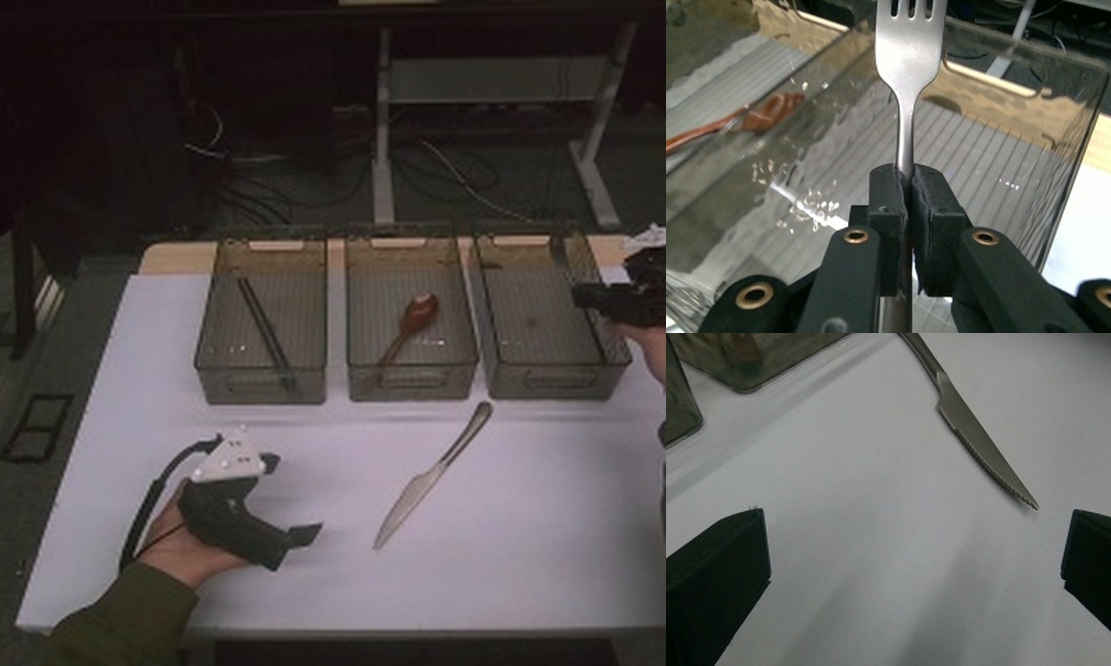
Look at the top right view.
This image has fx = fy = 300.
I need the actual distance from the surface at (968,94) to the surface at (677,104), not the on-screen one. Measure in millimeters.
284 mm
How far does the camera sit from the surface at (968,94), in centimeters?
Depth: 28.0 cm.
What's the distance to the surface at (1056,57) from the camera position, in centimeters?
Approximately 22.1 cm.
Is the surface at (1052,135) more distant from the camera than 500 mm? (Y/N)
N
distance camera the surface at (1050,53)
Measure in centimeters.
The surface at (1050,53) sits about 22.1 cm away.
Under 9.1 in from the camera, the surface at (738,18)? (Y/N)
N
